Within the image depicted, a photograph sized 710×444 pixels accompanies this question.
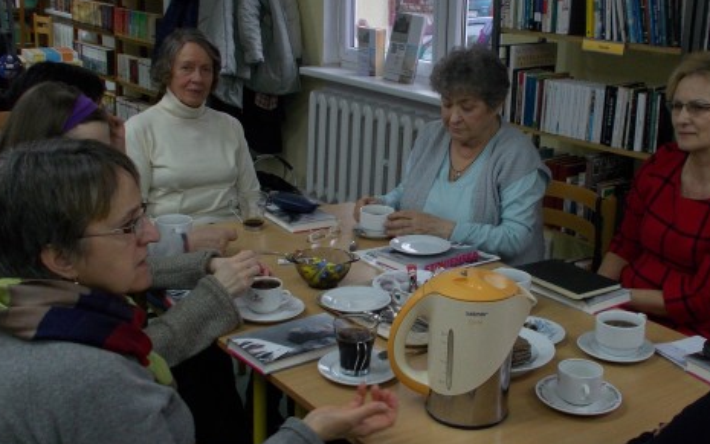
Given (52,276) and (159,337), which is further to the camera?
(159,337)

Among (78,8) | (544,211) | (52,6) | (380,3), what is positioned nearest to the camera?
(544,211)

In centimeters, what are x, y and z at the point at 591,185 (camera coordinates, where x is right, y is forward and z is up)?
(89, 331, 14)

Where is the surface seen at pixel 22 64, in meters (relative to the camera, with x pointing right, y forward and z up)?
(-1.45, 4.04, 0.69)

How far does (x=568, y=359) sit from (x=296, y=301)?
0.62 metres

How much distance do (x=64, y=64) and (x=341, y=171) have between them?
1981 millimetres

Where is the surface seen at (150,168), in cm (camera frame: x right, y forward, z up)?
(-65, 292, 17)

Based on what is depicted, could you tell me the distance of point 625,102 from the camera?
10.1 ft

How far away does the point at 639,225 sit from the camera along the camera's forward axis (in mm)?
2477

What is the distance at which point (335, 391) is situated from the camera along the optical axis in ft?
5.25

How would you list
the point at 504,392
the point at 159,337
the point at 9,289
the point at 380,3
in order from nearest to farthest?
1. the point at 9,289
2. the point at 504,392
3. the point at 159,337
4. the point at 380,3

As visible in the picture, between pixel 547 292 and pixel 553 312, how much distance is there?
0.09 metres

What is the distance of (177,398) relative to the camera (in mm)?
1373

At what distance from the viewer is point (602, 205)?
2853mm

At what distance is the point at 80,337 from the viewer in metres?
1.20

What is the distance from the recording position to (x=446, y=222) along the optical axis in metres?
2.48

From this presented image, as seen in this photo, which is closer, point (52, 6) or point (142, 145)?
point (142, 145)

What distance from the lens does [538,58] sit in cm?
351

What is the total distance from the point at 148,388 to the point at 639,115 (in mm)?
2287

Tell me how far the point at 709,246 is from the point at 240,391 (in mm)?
1727

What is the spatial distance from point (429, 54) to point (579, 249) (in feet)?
4.47

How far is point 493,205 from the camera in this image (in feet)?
8.47

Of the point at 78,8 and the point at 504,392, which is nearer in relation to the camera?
the point at 504,392
